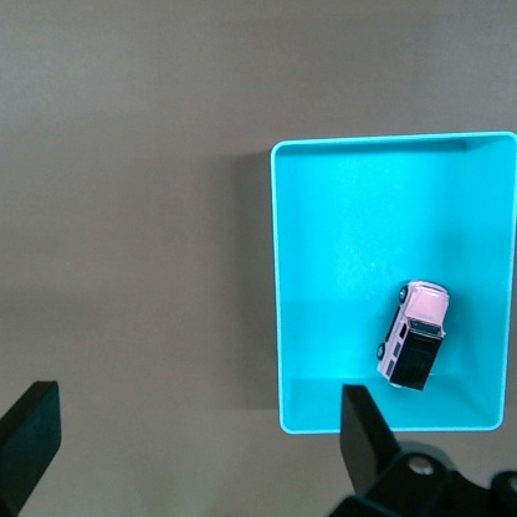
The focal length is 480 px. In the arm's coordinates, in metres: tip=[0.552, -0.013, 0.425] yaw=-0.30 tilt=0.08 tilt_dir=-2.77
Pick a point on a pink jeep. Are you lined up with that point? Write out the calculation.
Pink jeep: pixel (414, 337)
Where the gripper would land: (245, 212)
Error right in the image ≈ 0.192 m
Error up in the image ≈ -0.137 m
Image right, in the arm's axes = (cos(yaw), sin(yaw)) = (cos(-0.30), sin(-0.30)) = (0.955, -0.296)
Image up, in the arm's axes = (-sin(yaw), cos(yaw)) = (0.296, 0.955)
Move = error right × image right + error up × image up = 0.192 × (0.955, -0.296) + (-0.137) × (0.296, 0.955) = (0.143, -0.188) m
Goal = tip + move = (0.552, -0.013) + (0.143, -0.188) = (0.695, -0.201) m
Distance to move = √(0.143² + (-0.188)²) = 0.236 m
Lined up (within 0.02 m)? 0.236 ≥ 0.02, so no
